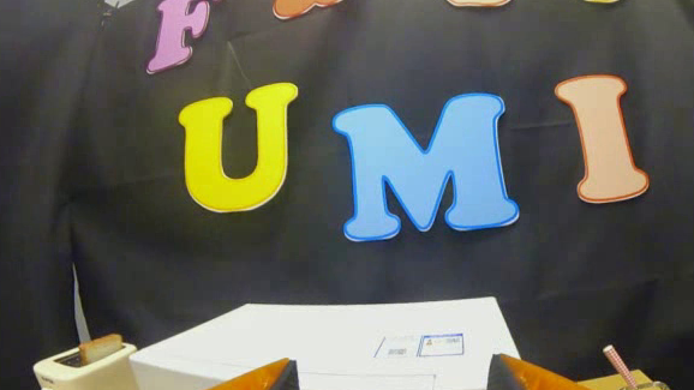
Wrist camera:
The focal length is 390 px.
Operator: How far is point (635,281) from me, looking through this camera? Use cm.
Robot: I'd estimate 58.7 cm.
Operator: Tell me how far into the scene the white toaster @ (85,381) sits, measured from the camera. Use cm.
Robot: I'd estimate 45.2 cm.
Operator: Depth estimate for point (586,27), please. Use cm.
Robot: About 66.9 cm.
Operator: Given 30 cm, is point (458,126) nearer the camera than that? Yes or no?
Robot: no
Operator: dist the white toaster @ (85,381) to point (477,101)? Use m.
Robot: Somewhere around 0.908 m.
